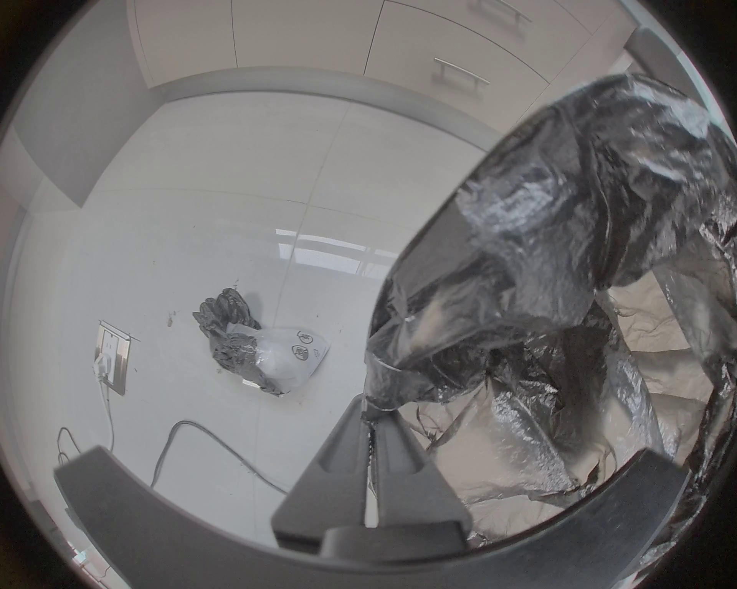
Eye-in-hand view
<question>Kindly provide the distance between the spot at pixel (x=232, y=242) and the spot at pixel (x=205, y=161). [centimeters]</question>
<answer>25.9</answer>
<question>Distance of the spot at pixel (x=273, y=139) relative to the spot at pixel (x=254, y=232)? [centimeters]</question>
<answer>27.2</answer>
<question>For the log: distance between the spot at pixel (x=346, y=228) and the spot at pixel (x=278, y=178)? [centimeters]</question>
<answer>18.5</answer>
